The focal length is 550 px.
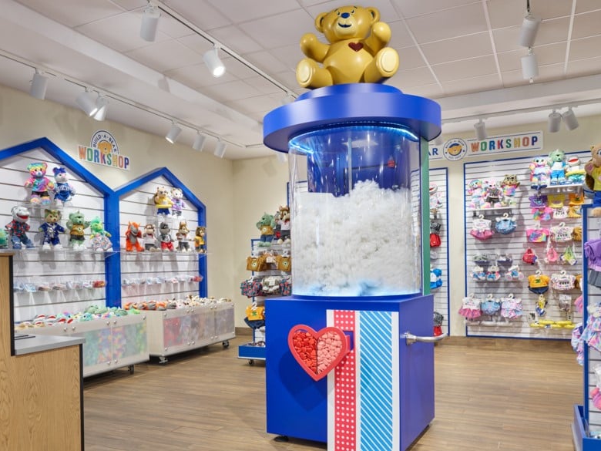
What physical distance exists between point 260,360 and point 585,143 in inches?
193

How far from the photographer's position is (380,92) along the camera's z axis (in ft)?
10.6

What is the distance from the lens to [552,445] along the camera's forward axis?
3.70m

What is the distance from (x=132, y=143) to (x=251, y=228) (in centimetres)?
282

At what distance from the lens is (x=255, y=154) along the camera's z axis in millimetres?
9001

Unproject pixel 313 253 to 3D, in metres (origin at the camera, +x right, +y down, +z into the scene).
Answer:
(0.08, 0.18, 3.51)

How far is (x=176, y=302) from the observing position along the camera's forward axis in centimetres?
685

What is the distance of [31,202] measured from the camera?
528 cm

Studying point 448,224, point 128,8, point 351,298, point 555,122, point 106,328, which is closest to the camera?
point 351,298

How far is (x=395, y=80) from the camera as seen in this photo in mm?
6017

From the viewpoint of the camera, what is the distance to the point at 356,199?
3.41 metres

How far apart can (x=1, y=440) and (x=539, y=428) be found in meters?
3.51

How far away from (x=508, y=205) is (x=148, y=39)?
17.2 ft

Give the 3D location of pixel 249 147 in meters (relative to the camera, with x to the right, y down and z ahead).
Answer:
(-0.80, -1.20, 8.45)

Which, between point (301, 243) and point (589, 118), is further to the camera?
point (589, 118)

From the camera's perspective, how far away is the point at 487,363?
649cm

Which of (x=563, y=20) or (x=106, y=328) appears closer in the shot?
(x=563, y=20)

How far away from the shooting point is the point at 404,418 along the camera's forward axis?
3359 millimetres

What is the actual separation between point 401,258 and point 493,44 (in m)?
2.71

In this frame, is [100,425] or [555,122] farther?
[555,122]

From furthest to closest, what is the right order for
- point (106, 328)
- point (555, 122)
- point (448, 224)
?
point (448, 224)
point (555, 122)
point (106, 328)

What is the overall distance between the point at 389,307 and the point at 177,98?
364 centimetres

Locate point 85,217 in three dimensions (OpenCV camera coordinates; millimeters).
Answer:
(-2475, -89, 6174)
